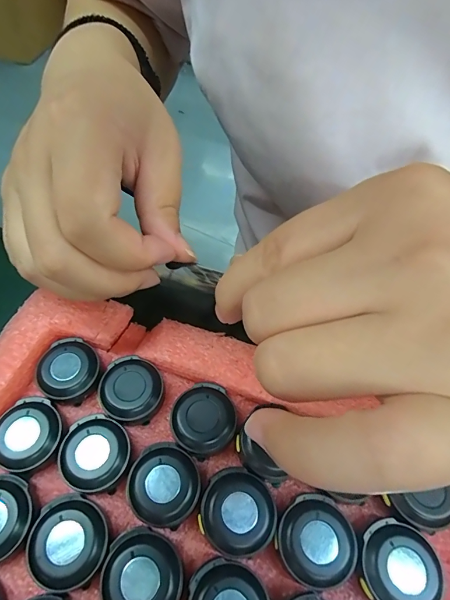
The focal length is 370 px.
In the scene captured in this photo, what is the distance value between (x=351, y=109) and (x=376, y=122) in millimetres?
13

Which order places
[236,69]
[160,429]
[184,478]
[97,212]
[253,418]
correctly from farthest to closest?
[236,69]
[160,429]
[184,478]
[97,212]
[253,418]

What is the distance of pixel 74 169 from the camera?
127mm

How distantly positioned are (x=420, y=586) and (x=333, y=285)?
121mm

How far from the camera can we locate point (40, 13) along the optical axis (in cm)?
165.8

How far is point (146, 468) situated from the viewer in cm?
15.1

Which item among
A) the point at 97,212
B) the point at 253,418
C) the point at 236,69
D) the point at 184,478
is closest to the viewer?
the point at 253,418

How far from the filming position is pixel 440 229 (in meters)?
0.090

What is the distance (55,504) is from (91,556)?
0.082 feet

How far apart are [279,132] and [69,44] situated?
0.133m

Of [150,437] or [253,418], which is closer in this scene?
[253,418]

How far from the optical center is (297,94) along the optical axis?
177 millimetres

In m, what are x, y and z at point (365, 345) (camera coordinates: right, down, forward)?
(0.033, 0.011, 0.088)

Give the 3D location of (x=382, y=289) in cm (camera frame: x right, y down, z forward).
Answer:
(3.7, -0.2, 8.9)

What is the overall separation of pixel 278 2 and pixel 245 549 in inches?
8.88

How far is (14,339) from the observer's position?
173 millimetres

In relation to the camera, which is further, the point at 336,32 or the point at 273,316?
the point at 336,32

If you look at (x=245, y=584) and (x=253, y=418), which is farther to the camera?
(x=245, y=584)

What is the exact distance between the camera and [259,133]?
0.210 metres

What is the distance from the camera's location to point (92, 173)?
129 millimetres

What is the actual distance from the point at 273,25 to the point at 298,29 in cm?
1.3

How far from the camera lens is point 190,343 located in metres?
0.178

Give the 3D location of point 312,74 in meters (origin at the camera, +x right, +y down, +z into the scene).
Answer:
(0.039, -0.101, 0.169)
